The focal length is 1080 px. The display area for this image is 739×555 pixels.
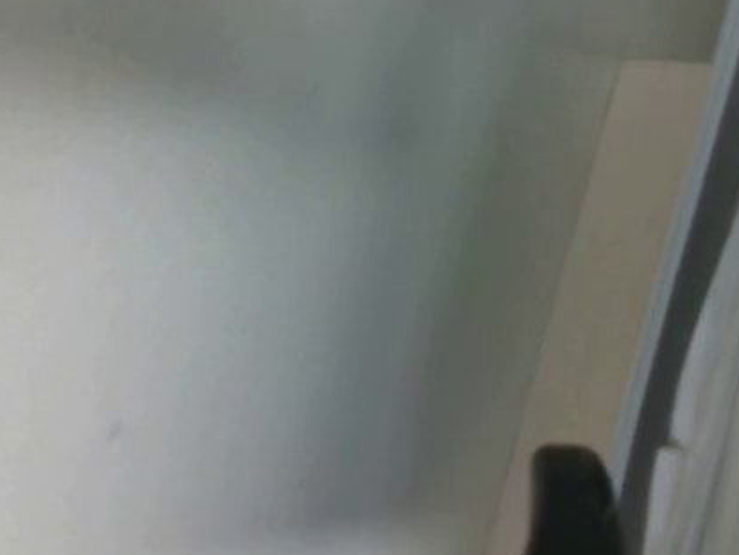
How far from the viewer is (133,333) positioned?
0.153m

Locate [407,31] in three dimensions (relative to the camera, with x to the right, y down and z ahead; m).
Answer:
(0.007, -0.043, 0.186)

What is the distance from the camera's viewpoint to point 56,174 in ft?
0.457

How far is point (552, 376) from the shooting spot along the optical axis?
23.6 cm

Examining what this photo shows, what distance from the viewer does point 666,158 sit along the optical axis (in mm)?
226

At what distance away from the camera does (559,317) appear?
0.237 meters

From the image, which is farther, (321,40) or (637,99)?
(637,99)

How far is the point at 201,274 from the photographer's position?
0.160 metres

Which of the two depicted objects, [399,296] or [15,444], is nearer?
[15,444]

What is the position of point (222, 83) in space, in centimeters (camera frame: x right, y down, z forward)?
(-2.1, -2.8, 15.7)

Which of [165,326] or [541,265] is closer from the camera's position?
[165,326]

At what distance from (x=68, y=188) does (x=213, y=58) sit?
1.16 inches

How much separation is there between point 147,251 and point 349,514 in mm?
70

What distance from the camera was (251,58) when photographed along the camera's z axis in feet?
0.527

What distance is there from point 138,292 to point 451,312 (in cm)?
7.6

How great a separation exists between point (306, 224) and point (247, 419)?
0.033m

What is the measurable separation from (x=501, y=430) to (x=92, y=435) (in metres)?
0.107

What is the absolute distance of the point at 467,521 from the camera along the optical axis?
0.749 ft

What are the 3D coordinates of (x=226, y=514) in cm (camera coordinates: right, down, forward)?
(-2.2, 3.7, 17.2)

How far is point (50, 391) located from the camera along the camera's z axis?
0.473ft
